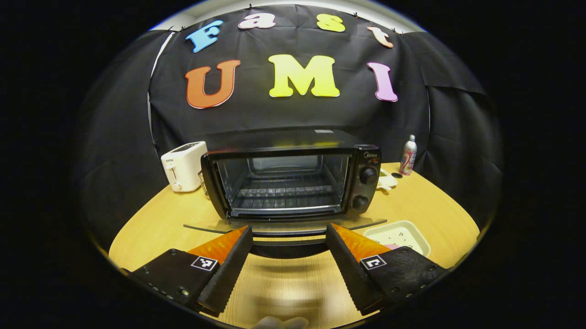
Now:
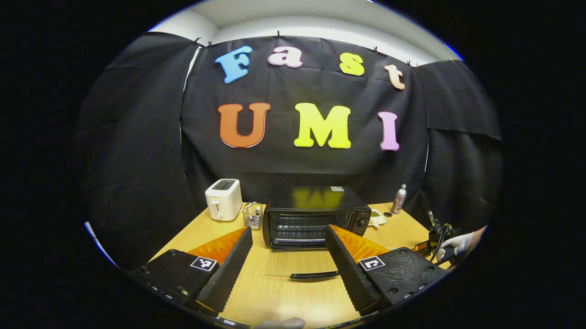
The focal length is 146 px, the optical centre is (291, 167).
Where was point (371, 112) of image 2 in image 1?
[359, 63]
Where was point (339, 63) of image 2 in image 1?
[316, 22]
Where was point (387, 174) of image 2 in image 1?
[388, 130]
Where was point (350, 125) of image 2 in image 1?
[336, 74]
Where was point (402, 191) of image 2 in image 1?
[411, 143]
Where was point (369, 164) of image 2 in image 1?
[365, 115]
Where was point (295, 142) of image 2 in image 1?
[271, 93]
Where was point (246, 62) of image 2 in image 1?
[216, 32]
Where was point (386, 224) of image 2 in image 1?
[397, 186]
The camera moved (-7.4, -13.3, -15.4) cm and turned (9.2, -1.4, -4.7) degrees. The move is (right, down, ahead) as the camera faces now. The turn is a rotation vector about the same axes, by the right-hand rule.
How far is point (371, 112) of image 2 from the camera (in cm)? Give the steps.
In image 1: (359, 63)
Lens distortion: too large to triangulate
Estimated depth ≈ 77.4 cm
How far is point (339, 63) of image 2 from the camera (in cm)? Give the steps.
In image 1: (316, 22)
Lens distortion: too large to triangulate
Estimated depth ≈ 70.5 cm
